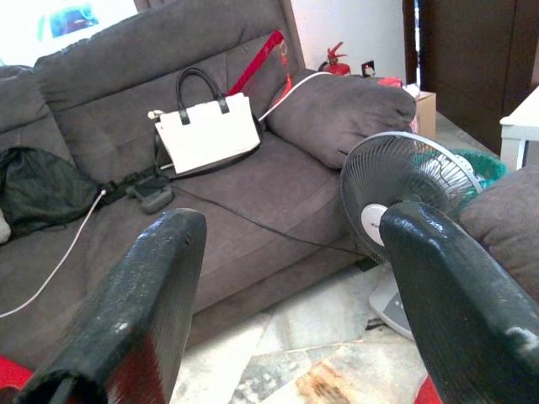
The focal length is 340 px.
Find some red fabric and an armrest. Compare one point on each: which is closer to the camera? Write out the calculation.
Red fabric: pixel (13, 374), depth ~ 72.1 cm
Armrest: pixel (333, 111), depth ~ 90.2 cm
Depths: 72.1 < 90.2
Closer to the camera: red fabric
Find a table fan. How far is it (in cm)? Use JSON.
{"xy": [396, 167], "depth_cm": 67.9}
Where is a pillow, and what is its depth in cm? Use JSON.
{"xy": [500, 218], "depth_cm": 44.3}
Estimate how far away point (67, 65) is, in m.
1.10
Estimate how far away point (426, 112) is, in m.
1.16
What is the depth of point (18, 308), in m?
0.77
